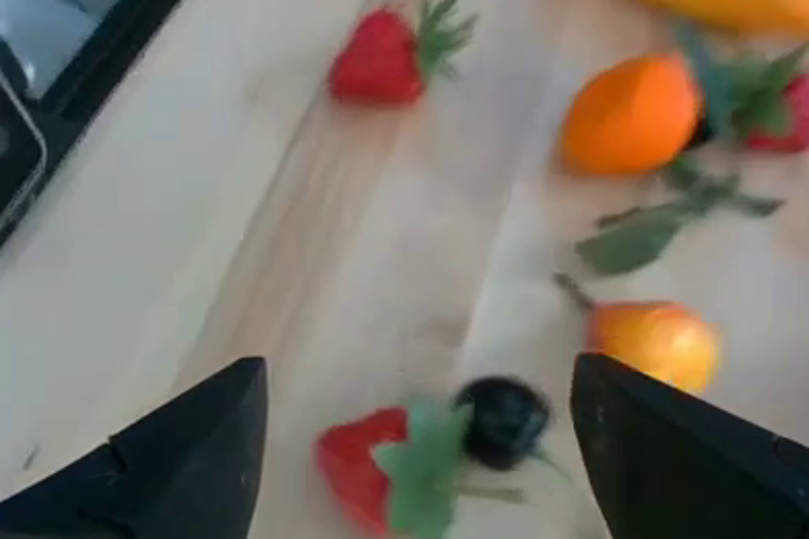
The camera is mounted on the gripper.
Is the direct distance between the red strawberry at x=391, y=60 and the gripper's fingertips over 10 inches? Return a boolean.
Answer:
false
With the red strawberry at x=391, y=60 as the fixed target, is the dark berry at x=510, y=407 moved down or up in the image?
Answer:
up
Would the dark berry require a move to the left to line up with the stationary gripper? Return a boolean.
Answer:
true
